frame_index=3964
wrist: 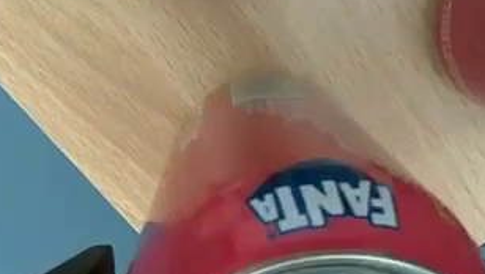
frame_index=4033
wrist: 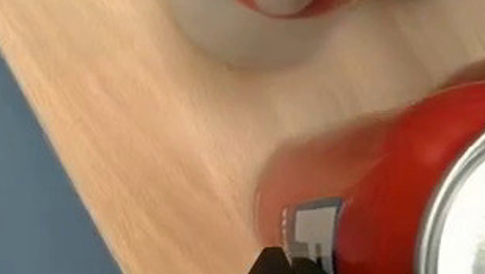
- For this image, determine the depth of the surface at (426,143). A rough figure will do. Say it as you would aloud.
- Eight centimetres
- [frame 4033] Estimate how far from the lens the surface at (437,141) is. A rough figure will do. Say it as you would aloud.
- Eight centimetres
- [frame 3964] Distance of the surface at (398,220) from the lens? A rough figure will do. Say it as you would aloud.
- Seven centimetres
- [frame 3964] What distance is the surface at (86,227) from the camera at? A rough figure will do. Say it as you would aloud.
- Twenty-four centimetres
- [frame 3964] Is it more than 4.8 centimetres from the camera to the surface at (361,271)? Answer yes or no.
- Yes
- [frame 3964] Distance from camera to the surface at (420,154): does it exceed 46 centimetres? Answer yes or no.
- No
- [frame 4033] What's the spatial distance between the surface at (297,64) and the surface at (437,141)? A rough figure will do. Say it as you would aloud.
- Twelve centimetres
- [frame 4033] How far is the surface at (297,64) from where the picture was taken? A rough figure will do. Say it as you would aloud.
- Twenty centimetres
